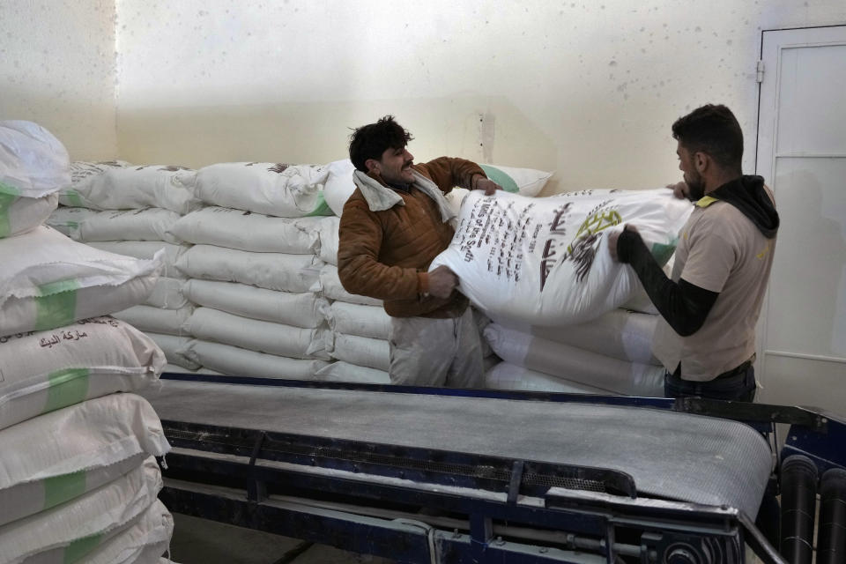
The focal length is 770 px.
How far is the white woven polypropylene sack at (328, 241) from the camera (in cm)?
322.6
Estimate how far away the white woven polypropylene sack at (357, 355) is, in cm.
316.8
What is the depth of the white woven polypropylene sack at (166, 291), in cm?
379.9
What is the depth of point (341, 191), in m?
3.146
